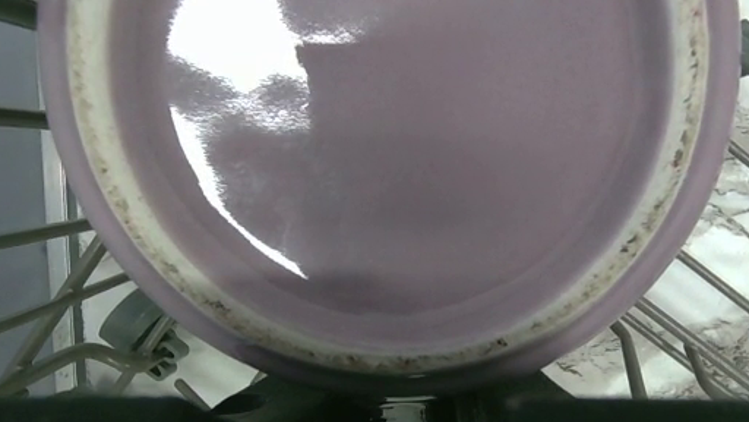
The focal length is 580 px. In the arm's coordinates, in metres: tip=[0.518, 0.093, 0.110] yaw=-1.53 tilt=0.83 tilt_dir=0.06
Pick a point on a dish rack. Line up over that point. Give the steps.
Dish rack: at (724, 374)
Going straight down, the gripper lands at: (420, 295)
Error right in the image: about 0.120 m
Error up in the image: about -0.048 m
Image right, in the arm's axes = (cos(yaw), sin(yaw)) = (cos(-1.53), sin(-1.53)) = (0.041, -0.999)
Image up, in the arm's axes = (-sin(yaw), cos(yaw)) = (0.999, 0.041)
Move = error right * image right + error up * image up = 0.120 * (0.041, -0.999) + (-0.048) * (0.999, 0.041) = (-0.043, -0.122) m
New position = tip + move = (0.518, 0.093) + (-0.043, -0.122) = (0.475, -0.029) m
Length of the move = sqrt((-0.043)^2 + (-0.122)^2) = 0.129 m
Lined up already (within 0.02 m)? 0.129 >= 0.02, so no
